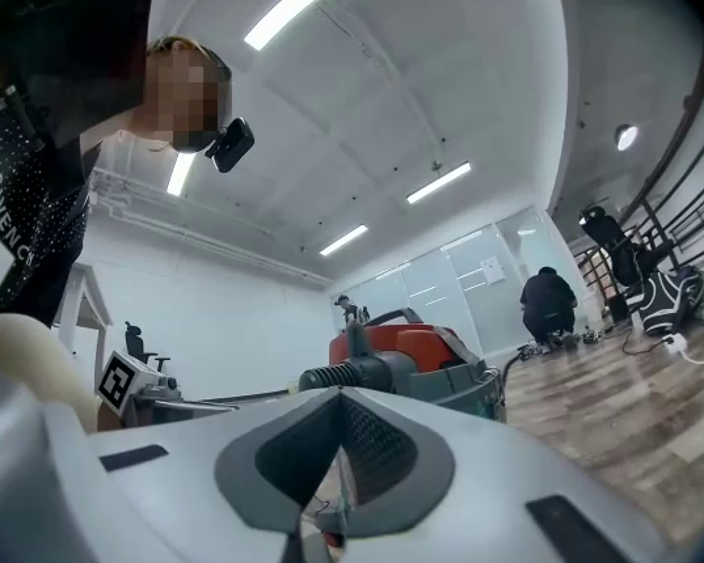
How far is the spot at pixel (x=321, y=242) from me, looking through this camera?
562.4 cm
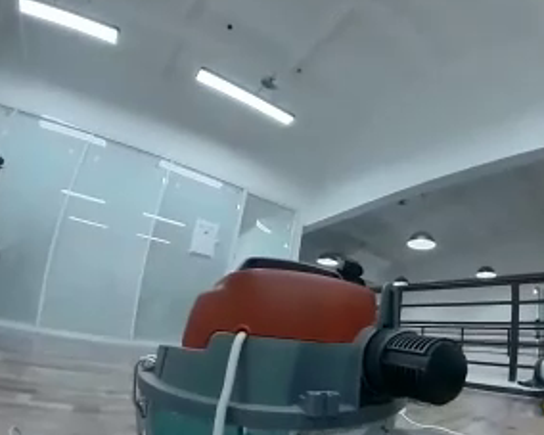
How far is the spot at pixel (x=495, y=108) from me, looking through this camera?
249.0 cm
